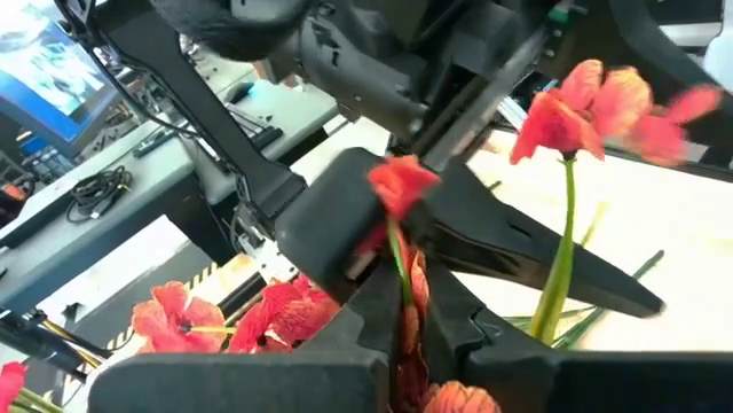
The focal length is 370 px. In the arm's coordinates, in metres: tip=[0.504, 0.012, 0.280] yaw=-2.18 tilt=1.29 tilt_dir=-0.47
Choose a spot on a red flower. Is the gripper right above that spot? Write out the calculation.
Red flower: pixel (401, 185)
Where the gripper would land: (404, 274)
Offset right in the picture ≈ 0.010 m
Offset up in the picture ≈ 0.010 m
Picture right, in the arm's axes = (cos(yaw), sin(yaw)) = (cos(-2.18), sin(-2.18)) = (-0.572, -0.820)
Picture up, in the arm's axes = (-sin(yaw), cos(yaw)) = (0.820, -0.572)
Move = offset right × picture right + offset up × picture up = 0.010 × (-0.572, -0.820) + 0.010 × (0.820, -0.572) = (0.002, -0.014) m
Target = tip + move = (0.504, 0.012) + (0.002, -0.014) = (0.506, -0.002) m
Distance to move = √(0.002² + (-0.014)²) = 0.014 m
Lined up (within 0.02 m)? 0.014 < 0.02, so yes
